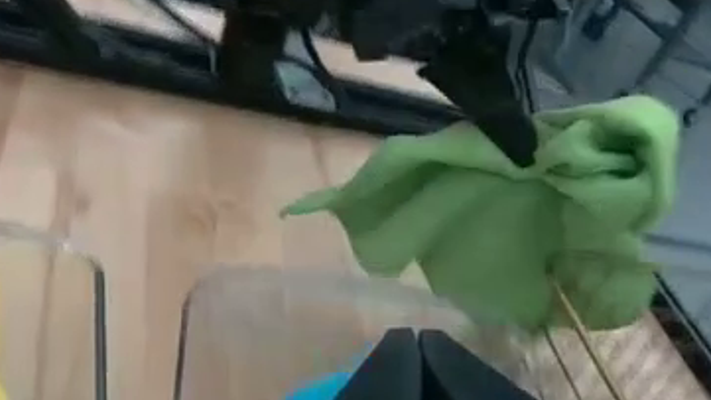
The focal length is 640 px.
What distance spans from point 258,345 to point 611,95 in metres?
3.333

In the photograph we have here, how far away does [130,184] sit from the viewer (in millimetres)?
441

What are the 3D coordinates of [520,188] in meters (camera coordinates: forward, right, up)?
(0.391, 0.101, 0.007)

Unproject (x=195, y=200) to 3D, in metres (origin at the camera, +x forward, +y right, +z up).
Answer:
(0.453, -0.113, 0.000)

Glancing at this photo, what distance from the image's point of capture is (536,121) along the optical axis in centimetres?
36.3

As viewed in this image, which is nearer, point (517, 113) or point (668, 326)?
point (517, 113)

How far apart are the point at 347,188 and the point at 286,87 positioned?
0.201 meters

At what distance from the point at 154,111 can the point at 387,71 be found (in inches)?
11.35

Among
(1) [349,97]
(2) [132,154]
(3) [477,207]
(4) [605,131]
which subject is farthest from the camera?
(1) [349,97]

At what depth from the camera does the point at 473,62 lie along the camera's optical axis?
1.133 feet

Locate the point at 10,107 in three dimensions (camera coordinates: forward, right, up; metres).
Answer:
(0.455, -0.244, 0.065)

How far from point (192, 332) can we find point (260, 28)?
28.1 cm

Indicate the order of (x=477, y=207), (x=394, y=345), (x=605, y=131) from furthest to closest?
(x=477, y=207)
(x=605, y=131)
(x=394, y=345)

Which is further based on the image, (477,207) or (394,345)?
(477,207)

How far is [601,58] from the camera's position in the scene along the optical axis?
369.3 centimetres

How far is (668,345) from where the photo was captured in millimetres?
525

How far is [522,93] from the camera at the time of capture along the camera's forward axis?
36.0cm

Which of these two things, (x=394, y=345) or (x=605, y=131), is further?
(x=605, y=131)

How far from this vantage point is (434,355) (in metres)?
0.091

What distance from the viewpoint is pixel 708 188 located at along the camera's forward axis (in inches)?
115.98

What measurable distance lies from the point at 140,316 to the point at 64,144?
15.7cm

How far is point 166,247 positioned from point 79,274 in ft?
0.190

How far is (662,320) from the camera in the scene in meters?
0.545
